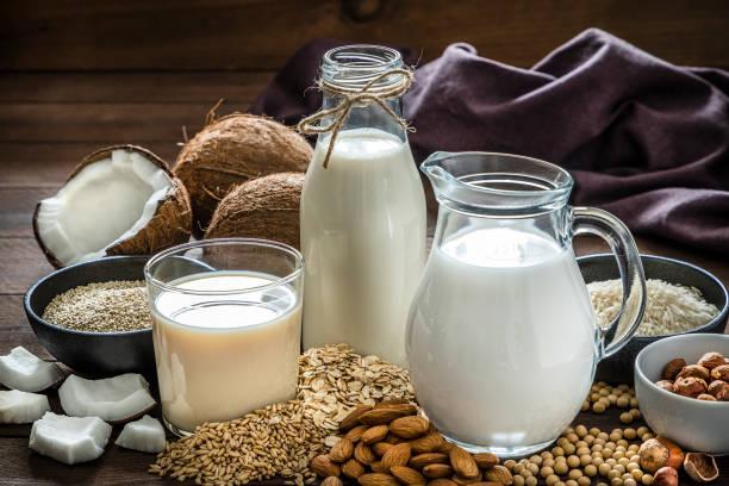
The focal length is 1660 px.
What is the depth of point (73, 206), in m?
1.278
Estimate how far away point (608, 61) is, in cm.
145.3
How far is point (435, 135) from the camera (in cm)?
147.4
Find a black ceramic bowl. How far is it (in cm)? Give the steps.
Pixel: (661, 272)
Opposite edges: (596, 372), (708, 272)
Span in pixels = sqrt((708 - 596)^2 + (372 - 272)^2) = 150 px
Actual span ≈ 10.4 cm
Distance = focal length * actual span / span in pixels = 1660 * 10.4 / 150 = 115.1 cm
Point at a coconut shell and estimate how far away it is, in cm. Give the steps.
Pixel: (157, 226)
Opposite edges: (33, 212), (191, 212)
Span in pixels = 191 - 33 = 158 px
Actual span ≈ 11.7 cm
Distance = focal length * actual span / span in pixels = 1660 * 11.7 / 158 = 122.9 cm
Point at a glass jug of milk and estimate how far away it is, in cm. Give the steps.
Pixel: (511, 303)
Opposite edges: (504, 455), (518, 157)
Span in pixels = sqrt((518 - 504)^2 + (455 - 157)^2) = 298 px
Actual span ≈ 17.6 cm
Distance = focal length * actual span / span in pixels = 1660 * 17.6 / 298 = 98.0 cm
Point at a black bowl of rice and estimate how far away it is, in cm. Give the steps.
Pixel: (662, 307)
Opposite edges: (596, 313), (727, 294)
Span in pixels = sqrt((727 - 596)^2 + (313 - 294)^2) = 132 px
Actual span ≈ 8.9 cm
Distance = focal length * actual span / span in pixels = 1660 * 8.9 / 132 = 111.9 cm
